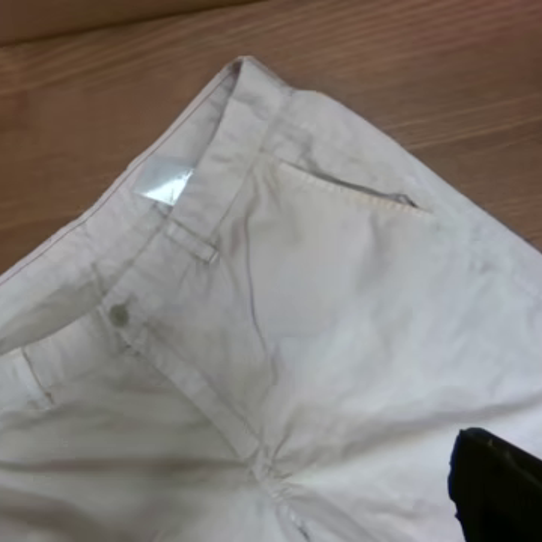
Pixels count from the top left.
[request] What distance separates the shorts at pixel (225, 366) from the camera?
[reply] 40.9 centimetres.
[request] By how much, and which way, is the shorts off to the side of the gripper?
[reply] 0.3 centimetres to the right.
